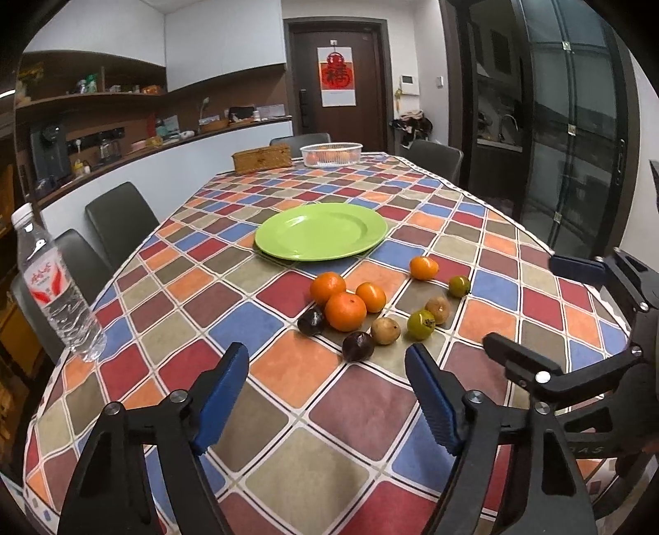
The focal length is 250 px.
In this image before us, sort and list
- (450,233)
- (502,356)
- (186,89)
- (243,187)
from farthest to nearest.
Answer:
(186,89) → (243,187) → (450,233) → (502,356)

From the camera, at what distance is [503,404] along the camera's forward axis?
0.526ft

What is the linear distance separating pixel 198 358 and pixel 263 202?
47.8 cm

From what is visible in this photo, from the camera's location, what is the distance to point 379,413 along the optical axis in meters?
0.177

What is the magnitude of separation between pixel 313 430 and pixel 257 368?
8.1 centimetres

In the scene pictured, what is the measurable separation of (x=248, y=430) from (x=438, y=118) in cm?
239.4

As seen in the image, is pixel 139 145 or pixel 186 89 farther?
pixel 186 89

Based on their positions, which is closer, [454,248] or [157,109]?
[454,248]

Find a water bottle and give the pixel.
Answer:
(58, 287)

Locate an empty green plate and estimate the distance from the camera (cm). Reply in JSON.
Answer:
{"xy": [321, 231], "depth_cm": 43.4}

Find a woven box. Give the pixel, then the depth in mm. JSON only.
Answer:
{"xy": [260, 157], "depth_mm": 966}

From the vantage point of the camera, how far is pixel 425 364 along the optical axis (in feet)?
0.316

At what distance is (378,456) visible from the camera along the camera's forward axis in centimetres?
14.8

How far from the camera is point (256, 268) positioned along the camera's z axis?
0.363m

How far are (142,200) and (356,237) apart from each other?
115.6 centimetres

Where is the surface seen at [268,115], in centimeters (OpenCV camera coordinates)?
(-51.2, -143.7, 184.4)

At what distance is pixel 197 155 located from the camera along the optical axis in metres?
1.737

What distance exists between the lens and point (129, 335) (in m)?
0.257

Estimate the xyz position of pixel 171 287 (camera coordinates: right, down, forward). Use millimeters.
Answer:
(-243, 11, 343)

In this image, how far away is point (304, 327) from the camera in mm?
243
